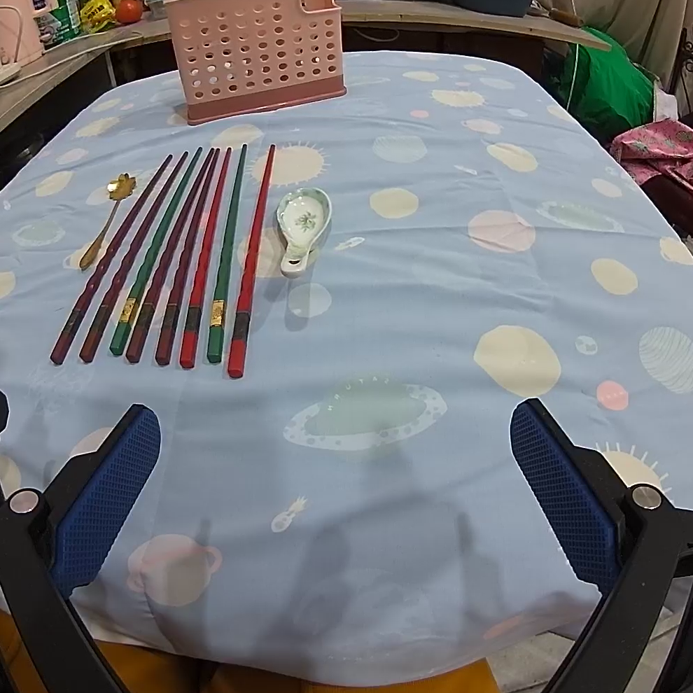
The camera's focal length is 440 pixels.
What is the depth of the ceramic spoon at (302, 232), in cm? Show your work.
Actual span ≈ 3.1 cm
Opposite edges: (282, 234), (328, 230)
Span in pixels = sqrt((328 - 282)^2 + (234 - 230)^2) = 46 px
Distance = focal length * actual span / span in pixels = 440 * 3.1 / 46 = 29.7 cm
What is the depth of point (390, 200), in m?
0.31
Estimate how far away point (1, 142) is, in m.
0.59
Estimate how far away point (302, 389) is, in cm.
20.7
